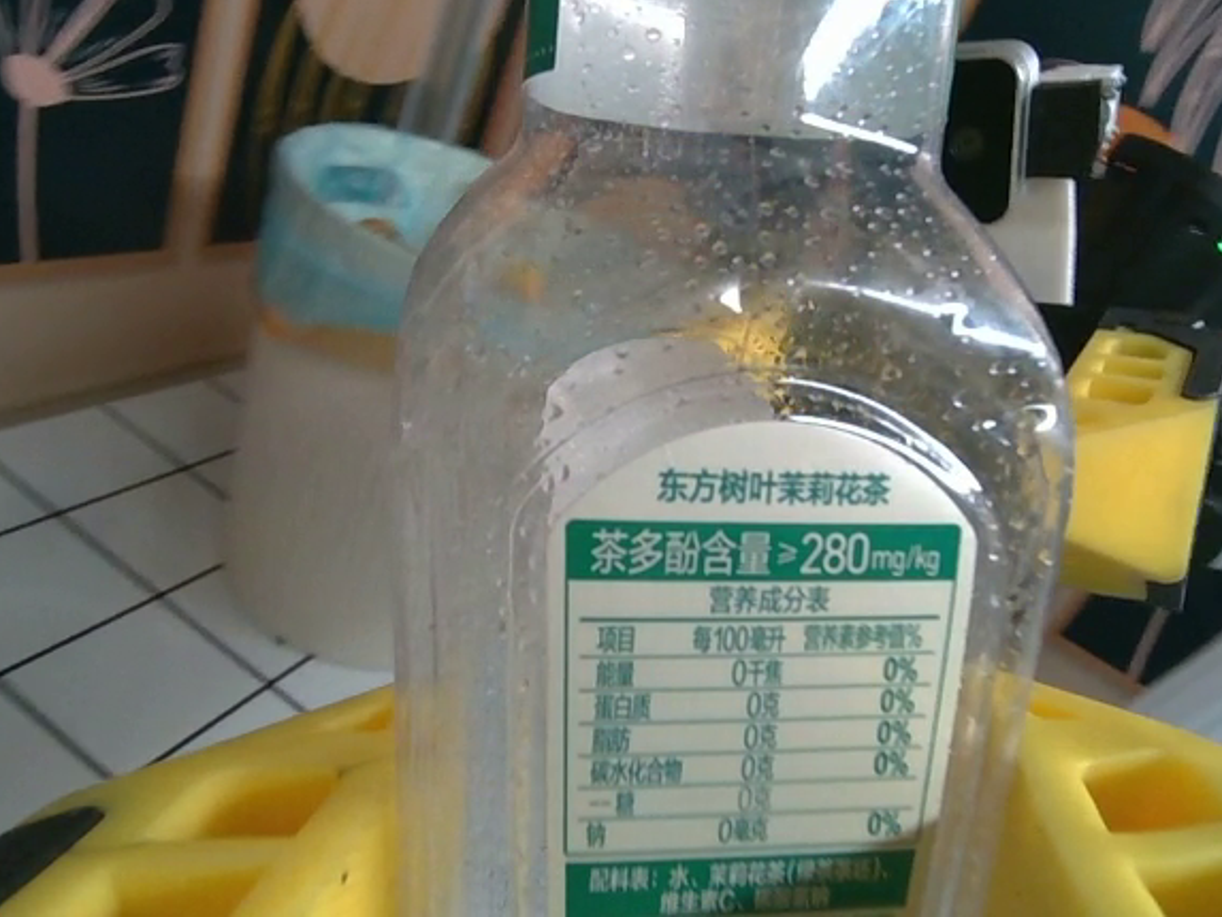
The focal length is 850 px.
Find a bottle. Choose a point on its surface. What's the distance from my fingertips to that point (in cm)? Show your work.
Where the fingertips would meet: pixel (676, 717), depth ≈ 9.4 cm
Bottle: pixel (736, 421), depth ≈ 5.8 cm
Forward = object depth - fingertip depth = 5.8 - 9.4 = -3.6 cm
Right of the fingertips ≈ 0.4 cm
Down from the fingertips ≈ -3.3 cm
Straight-line distance = sqrt(forward^2 + right^2 + down^2) = sqrt((-3.6)^2 + 0.4^2 + (-3.3)^2) = 4.9 cm
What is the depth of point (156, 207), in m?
0.681
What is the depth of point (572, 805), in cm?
6.1
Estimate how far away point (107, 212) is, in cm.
64.6
